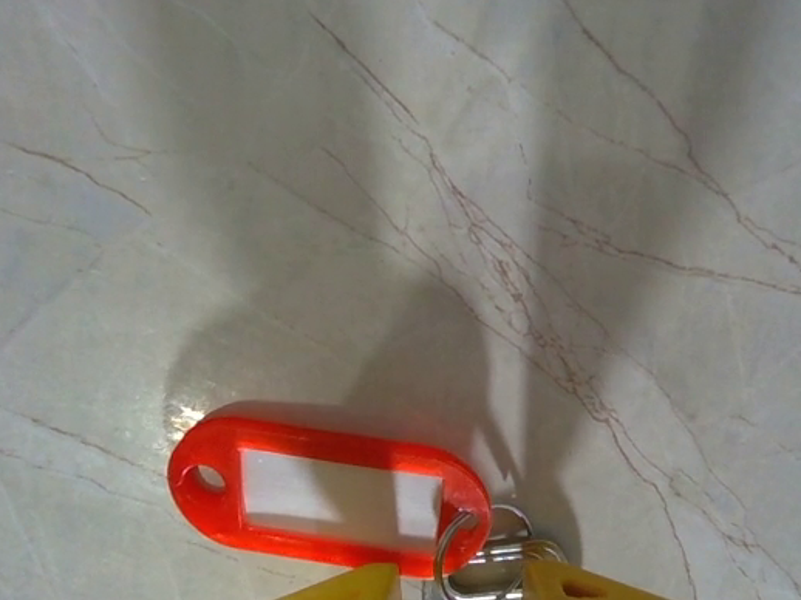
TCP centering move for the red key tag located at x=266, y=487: left by 3 cm, up by 1 cm
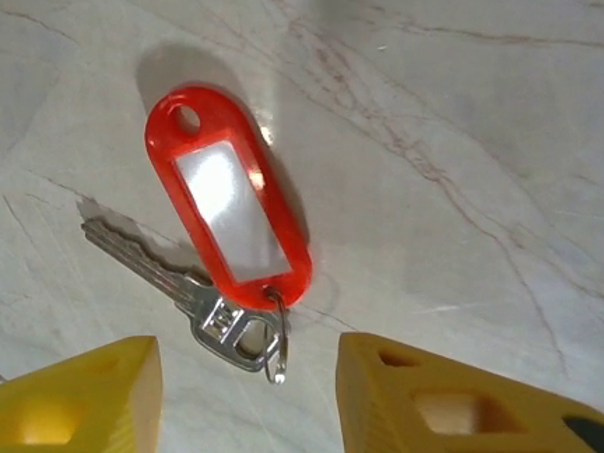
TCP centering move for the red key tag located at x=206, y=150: left by 1 cm, up by 3 cm
